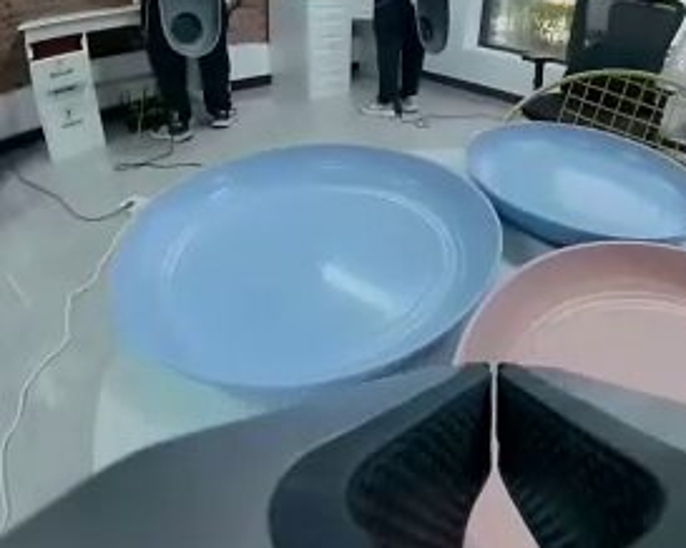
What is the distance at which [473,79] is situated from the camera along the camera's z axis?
2.920 m

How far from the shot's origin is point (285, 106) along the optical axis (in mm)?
2598

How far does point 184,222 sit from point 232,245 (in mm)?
40

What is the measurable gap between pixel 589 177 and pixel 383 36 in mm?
2245

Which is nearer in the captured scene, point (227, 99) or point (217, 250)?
point (217, 250)

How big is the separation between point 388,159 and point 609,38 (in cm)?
164.8

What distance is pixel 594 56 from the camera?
1240 mm

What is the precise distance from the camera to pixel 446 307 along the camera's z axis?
23.3cm

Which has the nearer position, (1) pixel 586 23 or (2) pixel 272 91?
(1) pixel 586 23

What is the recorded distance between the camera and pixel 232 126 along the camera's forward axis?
7.589 feet

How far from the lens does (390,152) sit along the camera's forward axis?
0.324 meters

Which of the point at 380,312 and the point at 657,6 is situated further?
the point at 657,6

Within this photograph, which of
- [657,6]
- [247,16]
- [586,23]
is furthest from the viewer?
[247,16]

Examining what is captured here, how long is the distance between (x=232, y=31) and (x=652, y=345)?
329.2cm

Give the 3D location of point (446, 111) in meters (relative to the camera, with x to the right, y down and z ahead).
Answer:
(0.699, -1.168, 2.524)

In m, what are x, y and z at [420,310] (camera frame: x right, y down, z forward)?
(0.048, 0.024, 0.243)

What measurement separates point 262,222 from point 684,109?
179.0 centimetres

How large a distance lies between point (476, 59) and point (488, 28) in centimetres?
35.1

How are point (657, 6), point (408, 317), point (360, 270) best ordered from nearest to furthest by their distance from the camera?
point (408, 317), point (360, 270), point (657, 6)

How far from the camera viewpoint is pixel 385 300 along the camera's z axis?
25.8 centimetres

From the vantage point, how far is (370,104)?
2525 millimetres

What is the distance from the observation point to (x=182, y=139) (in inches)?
83.80

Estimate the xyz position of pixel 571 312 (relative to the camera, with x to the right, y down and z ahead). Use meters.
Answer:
(0.136, 0.030, 0.209)
